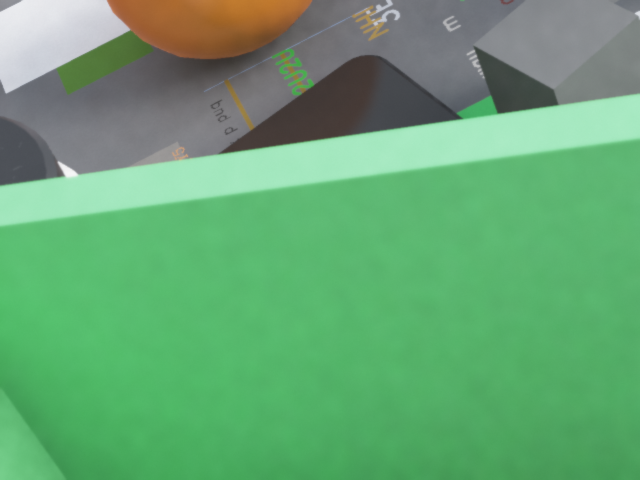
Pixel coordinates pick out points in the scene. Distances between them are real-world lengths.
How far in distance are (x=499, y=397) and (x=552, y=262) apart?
44 millimetres

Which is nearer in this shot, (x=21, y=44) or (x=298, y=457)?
(x=298, y=457)

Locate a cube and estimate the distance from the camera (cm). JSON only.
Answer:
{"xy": [561, 54], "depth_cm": 55.9}

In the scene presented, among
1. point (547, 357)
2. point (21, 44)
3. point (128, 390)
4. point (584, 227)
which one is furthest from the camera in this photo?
point (21, 44)

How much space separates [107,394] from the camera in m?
0.41

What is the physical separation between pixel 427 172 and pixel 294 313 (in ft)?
0.17

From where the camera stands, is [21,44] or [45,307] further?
[21,44]

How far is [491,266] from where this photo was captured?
367 millimetres

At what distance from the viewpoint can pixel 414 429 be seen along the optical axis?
0.41 meters

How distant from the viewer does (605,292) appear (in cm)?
36.9

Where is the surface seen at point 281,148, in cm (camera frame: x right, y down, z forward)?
(-0.7, -1.7, 36.4)

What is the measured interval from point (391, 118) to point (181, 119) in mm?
82

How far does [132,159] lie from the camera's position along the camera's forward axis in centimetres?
64.4

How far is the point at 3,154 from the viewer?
486mm

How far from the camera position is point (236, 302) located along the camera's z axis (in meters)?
0.39

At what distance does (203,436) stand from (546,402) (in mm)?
76

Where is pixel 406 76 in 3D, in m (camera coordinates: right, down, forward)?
(0.027, -0.052, 0.616)

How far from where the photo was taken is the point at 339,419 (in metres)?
0.41
